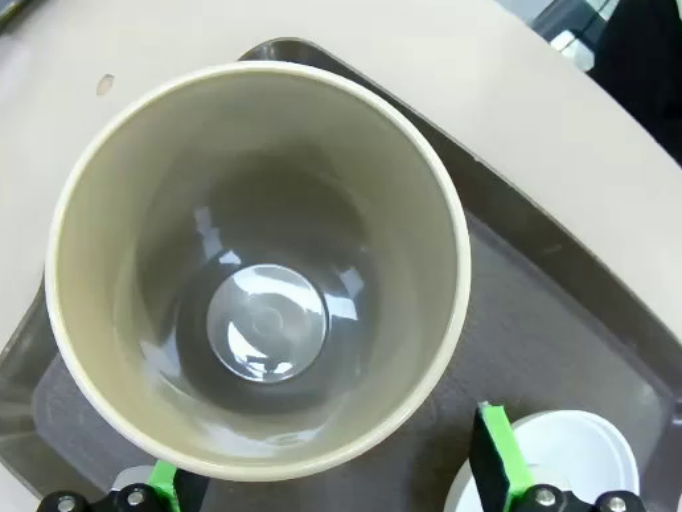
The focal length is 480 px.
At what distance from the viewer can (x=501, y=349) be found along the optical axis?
0.855 ft

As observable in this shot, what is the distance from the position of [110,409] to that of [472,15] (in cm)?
34.4

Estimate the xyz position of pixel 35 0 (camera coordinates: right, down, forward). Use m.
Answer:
(-0.228, -0.196, 0.273)

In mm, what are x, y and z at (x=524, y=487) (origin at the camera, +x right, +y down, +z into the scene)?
(42, 52, 95)

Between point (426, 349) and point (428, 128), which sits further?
point (428, 128)

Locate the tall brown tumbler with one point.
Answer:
(257, 270)

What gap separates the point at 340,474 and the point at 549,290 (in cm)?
16.3

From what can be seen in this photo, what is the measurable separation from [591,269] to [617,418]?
0.102 m

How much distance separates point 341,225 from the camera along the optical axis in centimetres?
14.3

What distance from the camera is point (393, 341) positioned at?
12.3 cm

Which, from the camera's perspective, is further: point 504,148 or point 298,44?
point 504,148

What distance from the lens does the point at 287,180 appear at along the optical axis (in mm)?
137

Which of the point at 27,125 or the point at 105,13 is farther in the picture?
the point at 105,13

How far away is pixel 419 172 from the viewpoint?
4.07 inches

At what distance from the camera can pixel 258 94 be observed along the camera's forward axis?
0.106 m

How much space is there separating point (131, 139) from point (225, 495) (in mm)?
195

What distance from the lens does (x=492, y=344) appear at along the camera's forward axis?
0.854 feet

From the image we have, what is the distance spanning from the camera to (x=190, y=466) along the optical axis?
0.078 m
